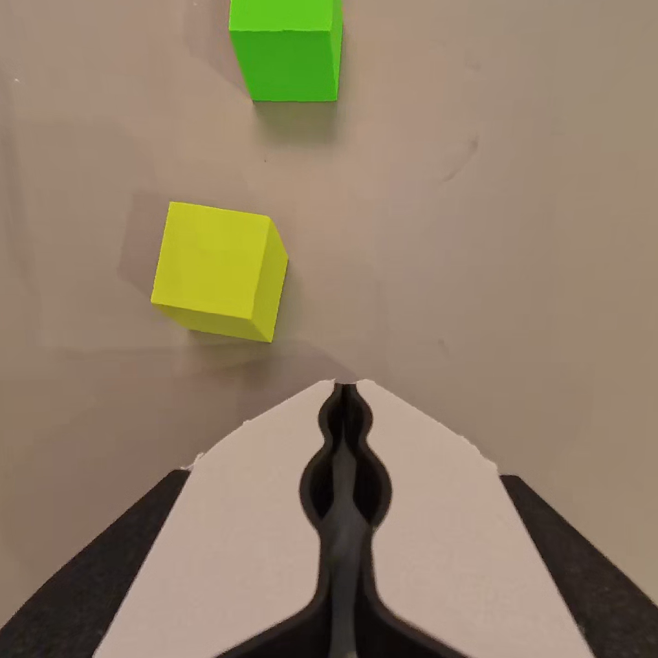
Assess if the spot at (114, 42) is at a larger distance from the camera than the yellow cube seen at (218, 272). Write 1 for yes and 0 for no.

1

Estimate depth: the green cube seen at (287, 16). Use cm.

Approximately 14.6 cm

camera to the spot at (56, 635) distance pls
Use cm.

Approximately 6.1 cm

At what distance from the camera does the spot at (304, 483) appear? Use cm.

Approximately 8.8 cm

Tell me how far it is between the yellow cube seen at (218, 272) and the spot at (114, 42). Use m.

Approximately 0.093 m

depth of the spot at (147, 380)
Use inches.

Approximately 6.0 in

